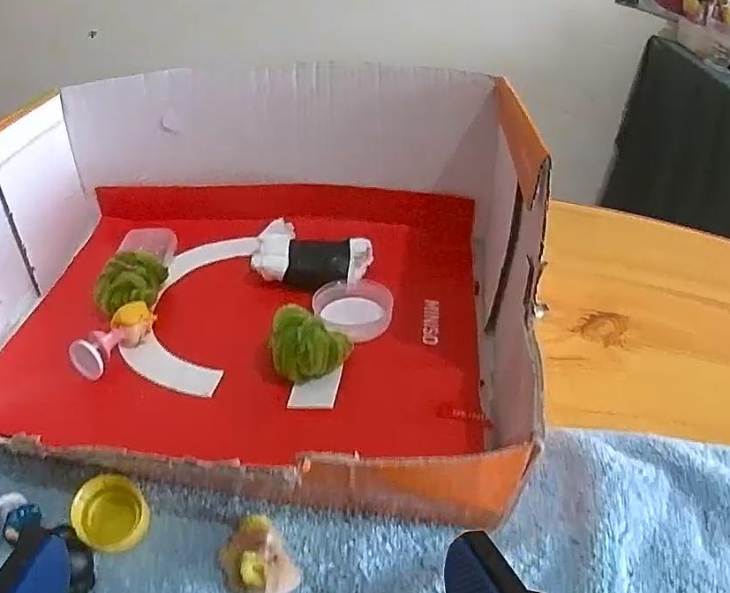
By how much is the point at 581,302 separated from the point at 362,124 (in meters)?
0.165

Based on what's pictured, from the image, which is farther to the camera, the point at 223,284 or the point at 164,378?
the point at 223,284

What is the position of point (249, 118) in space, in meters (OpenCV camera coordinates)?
(-0.066, -0.111, 0.319)

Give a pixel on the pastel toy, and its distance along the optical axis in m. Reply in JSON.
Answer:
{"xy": [269, 569], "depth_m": 0.162}

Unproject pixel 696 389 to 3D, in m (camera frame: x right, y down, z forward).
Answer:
(0.190, 0.042, 0.265)

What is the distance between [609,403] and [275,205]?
230 millimetres

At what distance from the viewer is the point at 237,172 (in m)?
0.339

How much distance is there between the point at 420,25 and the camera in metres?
1.111

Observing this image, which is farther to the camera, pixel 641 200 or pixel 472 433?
pixel 641 200

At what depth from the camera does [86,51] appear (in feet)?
3.807

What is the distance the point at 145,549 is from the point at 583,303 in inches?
10.72

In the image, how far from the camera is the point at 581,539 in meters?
0.184

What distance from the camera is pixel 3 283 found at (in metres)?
0.269

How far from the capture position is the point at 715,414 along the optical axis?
0.250 metres

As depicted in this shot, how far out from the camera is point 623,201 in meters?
1.240

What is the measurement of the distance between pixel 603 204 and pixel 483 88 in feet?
3.893

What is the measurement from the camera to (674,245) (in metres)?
0.381

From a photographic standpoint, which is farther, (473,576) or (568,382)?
(568,382)

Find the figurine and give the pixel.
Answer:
[18, 521]
